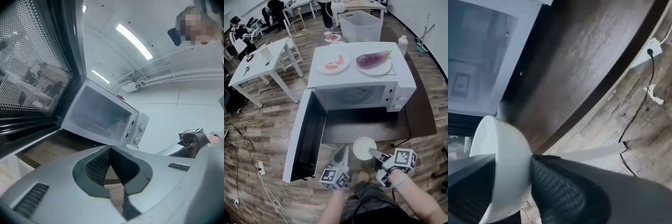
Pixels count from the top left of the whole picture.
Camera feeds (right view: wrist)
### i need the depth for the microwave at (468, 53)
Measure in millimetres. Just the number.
415

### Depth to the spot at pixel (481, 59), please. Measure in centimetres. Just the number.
46.4

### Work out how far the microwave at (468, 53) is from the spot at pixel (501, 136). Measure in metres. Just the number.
0.510

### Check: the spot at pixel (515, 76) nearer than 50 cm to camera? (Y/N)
Y.

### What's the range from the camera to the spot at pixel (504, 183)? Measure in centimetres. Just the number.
9.0

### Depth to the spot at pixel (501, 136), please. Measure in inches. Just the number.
3.9

